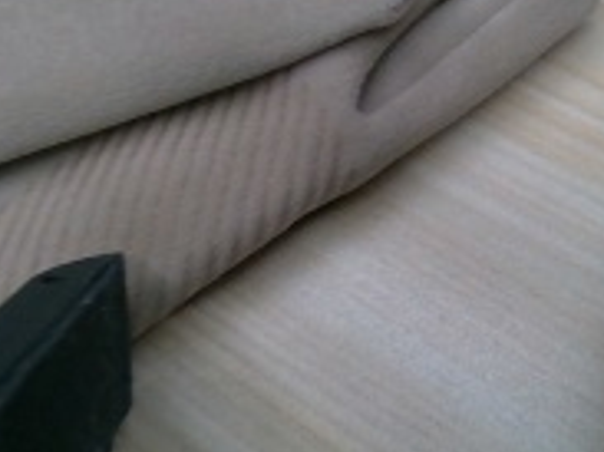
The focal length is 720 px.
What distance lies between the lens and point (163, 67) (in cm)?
9.9

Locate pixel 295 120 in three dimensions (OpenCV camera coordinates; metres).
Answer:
(-0.001, -0.014, 0.099)

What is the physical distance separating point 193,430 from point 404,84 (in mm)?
60

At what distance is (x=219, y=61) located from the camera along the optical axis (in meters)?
0.098

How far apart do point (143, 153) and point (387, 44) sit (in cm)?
3.9

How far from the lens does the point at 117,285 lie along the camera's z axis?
0.085 meters

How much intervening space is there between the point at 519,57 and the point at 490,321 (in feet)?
0.160

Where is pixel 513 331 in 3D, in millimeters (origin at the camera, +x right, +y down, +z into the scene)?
(32, 16, 108)

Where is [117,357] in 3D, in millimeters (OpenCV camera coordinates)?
(-21, 15, 84)

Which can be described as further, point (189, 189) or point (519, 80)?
point (519, 80)

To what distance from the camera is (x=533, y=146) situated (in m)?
0.124

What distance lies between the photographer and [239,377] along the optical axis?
10.6 centimetres

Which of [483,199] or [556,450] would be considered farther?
[483,199]

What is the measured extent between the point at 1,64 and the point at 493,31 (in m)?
0.077

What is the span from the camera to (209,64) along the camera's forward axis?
98 mm

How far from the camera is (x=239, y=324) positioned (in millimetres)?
110

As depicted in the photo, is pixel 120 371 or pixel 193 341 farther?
pixel 193 341

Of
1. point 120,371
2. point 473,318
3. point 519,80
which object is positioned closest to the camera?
point 120,371

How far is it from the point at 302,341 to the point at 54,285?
41 millimetres

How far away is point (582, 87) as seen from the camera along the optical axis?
0.426 feet

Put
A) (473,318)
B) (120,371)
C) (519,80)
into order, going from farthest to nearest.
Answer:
(519,80)
(473,318)
(120,371)

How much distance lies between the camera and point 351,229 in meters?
0.117
